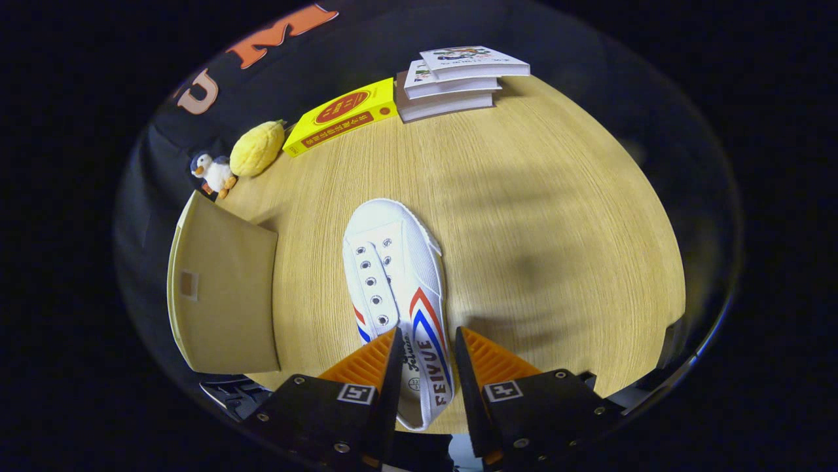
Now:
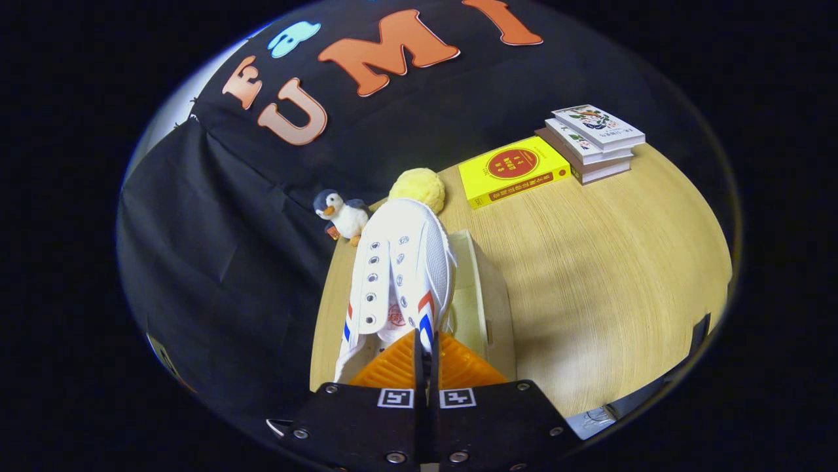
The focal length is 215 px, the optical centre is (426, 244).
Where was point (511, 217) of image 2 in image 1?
[309, 166]
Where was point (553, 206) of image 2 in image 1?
[353, 150]
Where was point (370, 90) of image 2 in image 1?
[250, 62]
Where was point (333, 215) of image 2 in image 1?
[203, 173]
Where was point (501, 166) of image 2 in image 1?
[329, 110]
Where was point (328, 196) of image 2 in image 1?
[199, 158]
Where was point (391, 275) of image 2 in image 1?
moved
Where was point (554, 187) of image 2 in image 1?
[371, 129]
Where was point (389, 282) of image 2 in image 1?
moved
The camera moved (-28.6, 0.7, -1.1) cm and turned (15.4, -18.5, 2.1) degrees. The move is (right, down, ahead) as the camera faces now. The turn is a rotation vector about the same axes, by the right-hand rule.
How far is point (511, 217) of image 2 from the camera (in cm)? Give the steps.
In image 1: (309, 166)
Lens distortion: too large to triangulate
Depth by eye ≈ 43.9 cm
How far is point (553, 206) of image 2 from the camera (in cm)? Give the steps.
In image 1: (353, 150)
Lens distortion: too large to triangulate
Depth by eye ≈ 39.5 cm
